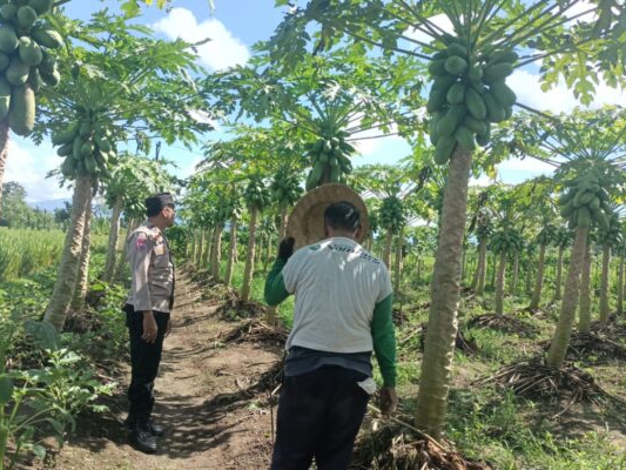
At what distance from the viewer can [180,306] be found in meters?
15.0

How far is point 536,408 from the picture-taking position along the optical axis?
246 inches

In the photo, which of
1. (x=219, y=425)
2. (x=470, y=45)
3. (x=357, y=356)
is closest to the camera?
(x=357, y=356)

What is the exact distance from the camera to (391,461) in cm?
354

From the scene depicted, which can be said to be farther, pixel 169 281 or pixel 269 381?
pixel 269 381

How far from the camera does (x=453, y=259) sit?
12.9 ft

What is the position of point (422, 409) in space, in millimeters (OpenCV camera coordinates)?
(849, 1361, 3903)

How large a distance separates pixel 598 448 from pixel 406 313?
10051 mm

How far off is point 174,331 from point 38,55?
829 centimetres

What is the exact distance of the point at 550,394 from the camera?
21.6 ft

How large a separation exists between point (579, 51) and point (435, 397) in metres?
3.33

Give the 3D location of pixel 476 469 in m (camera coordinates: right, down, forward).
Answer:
(1.20, 1.73, 3.70)

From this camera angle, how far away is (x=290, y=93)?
7.32 metres

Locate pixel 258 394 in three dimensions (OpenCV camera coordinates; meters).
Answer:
(-0.64, 1.86, 5.79)

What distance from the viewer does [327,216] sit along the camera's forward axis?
296cm

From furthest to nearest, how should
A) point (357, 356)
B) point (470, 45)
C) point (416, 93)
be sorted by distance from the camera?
point (416, 93)
point (470, 45)
point (357, 356)

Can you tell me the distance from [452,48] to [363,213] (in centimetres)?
156

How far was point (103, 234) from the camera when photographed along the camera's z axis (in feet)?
181

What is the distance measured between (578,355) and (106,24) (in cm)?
991

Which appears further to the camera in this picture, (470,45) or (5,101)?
(470,45)

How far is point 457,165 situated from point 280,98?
2.73 metres

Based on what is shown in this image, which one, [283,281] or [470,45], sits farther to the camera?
[470,45]

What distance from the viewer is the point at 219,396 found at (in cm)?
590
